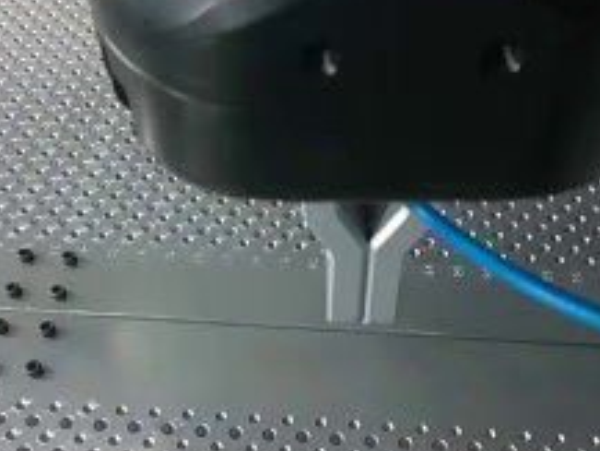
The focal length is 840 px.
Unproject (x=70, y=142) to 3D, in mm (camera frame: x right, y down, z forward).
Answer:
(-178, -64, 658)

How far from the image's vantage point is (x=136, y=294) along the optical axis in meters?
0.557

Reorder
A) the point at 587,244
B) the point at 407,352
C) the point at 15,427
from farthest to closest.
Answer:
1. the point at 587,244
2. the point at 407,352
3. the point at 15,427

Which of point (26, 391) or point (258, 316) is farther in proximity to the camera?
point (258, 316)

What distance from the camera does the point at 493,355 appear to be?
529 millimetres

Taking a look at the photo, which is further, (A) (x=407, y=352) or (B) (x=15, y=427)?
(A) (x=407, y=352)

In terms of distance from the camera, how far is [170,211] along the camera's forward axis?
0.610m

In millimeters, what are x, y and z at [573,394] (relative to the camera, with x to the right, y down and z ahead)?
(167, 103, 510)

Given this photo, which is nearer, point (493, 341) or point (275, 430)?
point (275, 430)

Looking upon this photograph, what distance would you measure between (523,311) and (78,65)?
1.387ft

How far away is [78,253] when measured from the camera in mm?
581

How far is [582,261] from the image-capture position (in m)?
0.583

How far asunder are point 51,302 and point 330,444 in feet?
0.684

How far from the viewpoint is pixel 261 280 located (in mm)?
567

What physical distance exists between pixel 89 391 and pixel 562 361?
29.4 cm

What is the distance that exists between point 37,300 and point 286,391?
178mm

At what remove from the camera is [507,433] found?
1.611 feet

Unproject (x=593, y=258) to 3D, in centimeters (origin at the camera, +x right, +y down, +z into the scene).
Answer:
(20.3, 2.3, 58.4)

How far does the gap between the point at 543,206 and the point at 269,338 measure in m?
0.232

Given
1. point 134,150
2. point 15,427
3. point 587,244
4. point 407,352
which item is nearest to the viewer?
point 15,427

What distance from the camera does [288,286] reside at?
1.849 feet

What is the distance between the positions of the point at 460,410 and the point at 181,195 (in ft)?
0.843

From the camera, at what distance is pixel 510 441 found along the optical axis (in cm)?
48.7
